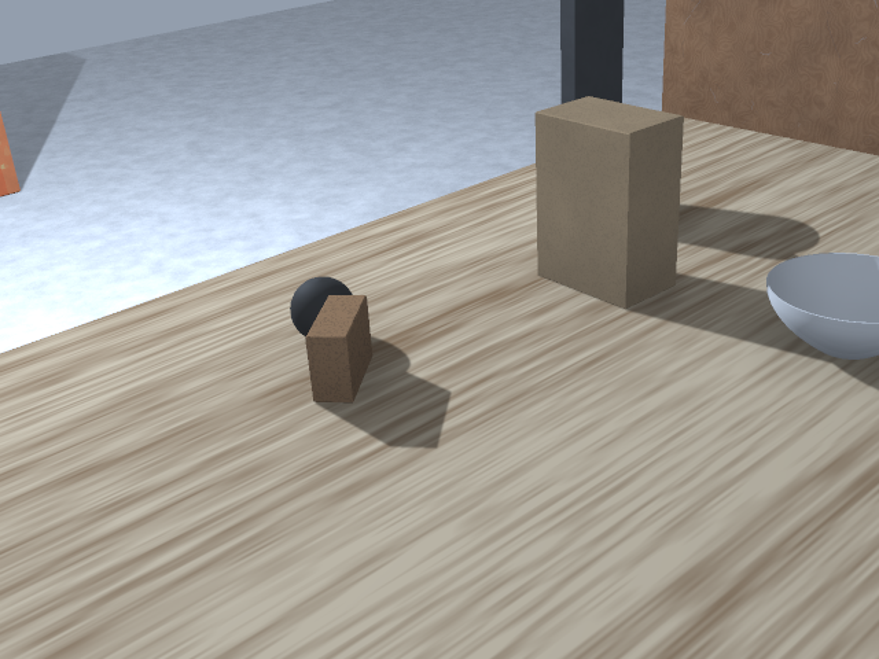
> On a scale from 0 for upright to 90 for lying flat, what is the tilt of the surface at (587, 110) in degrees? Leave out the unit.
90
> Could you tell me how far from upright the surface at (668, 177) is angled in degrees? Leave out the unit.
0
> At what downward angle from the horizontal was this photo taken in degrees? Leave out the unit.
27
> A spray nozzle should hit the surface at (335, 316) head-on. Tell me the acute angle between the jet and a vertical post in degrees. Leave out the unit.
0
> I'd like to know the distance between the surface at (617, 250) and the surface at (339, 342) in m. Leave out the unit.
0.207
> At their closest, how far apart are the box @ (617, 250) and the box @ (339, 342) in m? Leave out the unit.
0.160
